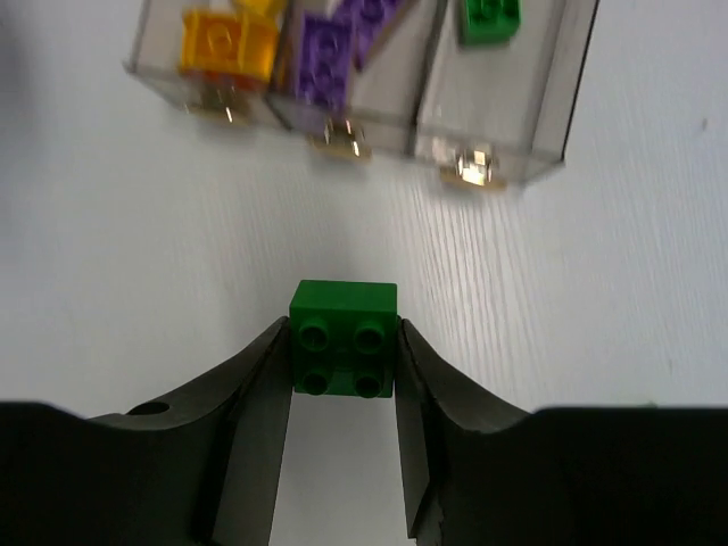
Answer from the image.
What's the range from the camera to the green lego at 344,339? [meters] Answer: ~0.134 m
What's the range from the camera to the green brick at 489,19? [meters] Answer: ~0.267 m
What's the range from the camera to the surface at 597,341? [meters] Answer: ~0.284 m
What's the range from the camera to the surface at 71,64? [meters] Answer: ~0.306 m
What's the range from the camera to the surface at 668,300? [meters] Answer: ~0.280 m
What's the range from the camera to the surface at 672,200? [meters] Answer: ~0.279 m
